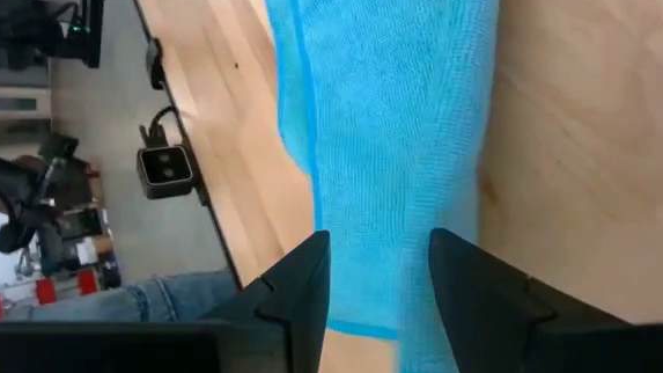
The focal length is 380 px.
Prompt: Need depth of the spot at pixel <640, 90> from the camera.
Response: I'd estimate 108mm.

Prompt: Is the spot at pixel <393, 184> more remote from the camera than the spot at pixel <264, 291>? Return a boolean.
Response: True

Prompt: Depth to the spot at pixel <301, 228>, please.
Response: Maybe 260mm.

